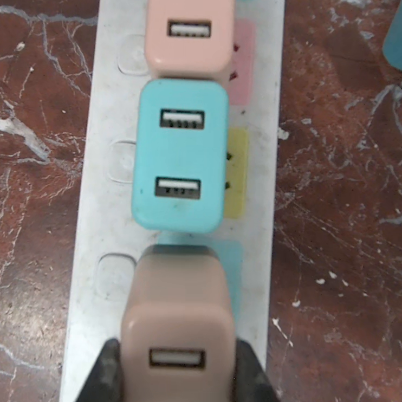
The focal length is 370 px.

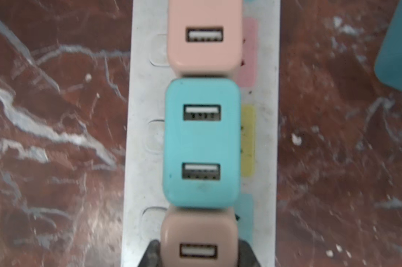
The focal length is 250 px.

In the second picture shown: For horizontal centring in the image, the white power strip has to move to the left.
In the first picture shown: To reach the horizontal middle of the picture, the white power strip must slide right.
